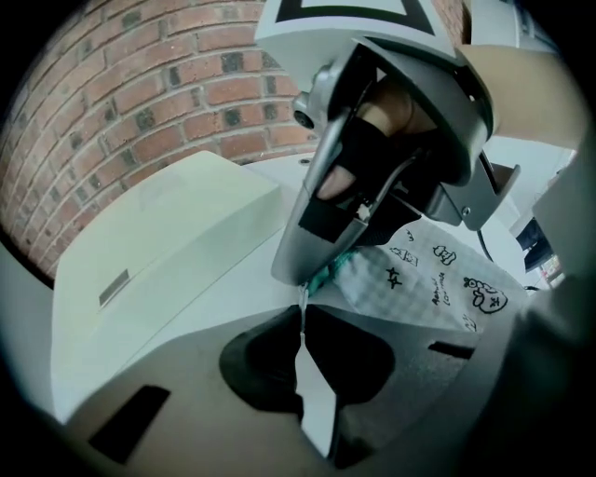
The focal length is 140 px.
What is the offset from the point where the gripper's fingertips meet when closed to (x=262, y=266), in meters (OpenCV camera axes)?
(-0.045, -0.023, 0.026)

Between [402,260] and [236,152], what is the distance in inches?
14.54

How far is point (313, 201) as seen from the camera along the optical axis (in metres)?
0.066

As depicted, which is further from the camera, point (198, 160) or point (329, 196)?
point (198, 160)

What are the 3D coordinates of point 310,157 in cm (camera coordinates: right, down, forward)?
(2.8, -20.0, 32.7)

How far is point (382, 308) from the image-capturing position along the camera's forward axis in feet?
0.300

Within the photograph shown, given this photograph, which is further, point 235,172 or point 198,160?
point 198,160

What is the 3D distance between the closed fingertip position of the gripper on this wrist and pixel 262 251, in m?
0.072

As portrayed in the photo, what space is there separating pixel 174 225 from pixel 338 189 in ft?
0.403

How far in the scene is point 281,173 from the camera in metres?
0.266

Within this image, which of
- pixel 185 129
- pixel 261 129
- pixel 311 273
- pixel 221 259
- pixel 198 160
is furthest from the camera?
pixel 261 129

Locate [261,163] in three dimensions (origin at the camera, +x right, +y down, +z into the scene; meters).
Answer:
(-0.091, -0.176, 0.308)

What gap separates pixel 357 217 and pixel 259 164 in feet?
1.026

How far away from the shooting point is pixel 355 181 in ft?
0.204

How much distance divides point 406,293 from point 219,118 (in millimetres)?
401

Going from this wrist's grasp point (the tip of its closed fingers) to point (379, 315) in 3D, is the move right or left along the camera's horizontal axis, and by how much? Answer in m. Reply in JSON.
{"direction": "right", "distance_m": 0.053}

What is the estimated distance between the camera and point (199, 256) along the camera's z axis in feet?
0.325

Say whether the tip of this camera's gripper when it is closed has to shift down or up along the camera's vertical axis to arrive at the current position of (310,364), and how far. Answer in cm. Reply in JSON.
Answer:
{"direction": "down", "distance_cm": 4.0}

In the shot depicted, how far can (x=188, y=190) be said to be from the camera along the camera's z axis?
4.74 inches

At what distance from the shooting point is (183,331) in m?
0.091

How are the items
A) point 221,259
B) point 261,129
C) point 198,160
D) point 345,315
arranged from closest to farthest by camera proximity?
1. point 345,315
2. point 221,259
3. point 198,160
4. point 261,129

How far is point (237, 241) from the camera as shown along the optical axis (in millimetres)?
125

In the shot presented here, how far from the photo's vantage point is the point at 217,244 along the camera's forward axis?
10.8 centimetres

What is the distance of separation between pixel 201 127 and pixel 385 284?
396 millimetres

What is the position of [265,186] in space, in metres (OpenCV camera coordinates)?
(-0.032, -0.048, 0.127)

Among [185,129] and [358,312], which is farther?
[185,129]

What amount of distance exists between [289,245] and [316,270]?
26 mm
